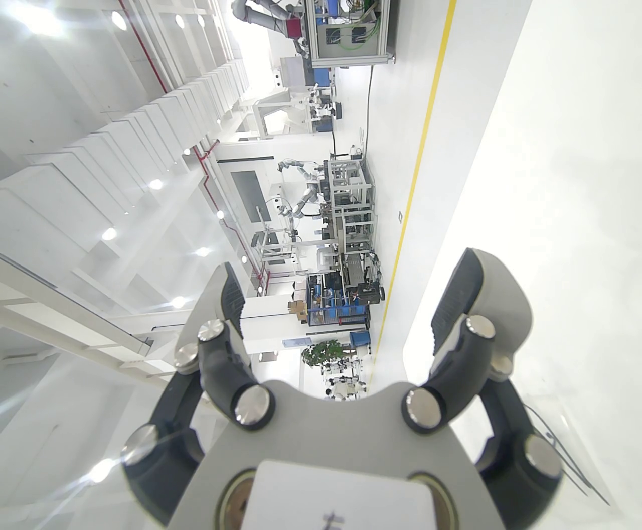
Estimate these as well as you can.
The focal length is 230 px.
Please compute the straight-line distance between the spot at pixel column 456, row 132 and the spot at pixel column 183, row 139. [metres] About 4.68 metres
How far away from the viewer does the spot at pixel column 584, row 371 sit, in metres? About 0.21 metres
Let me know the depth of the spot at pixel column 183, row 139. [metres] About 4.13 metres
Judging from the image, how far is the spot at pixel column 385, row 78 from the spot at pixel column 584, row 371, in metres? About 3.51 metres
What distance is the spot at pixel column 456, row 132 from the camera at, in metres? About 1.54 metres
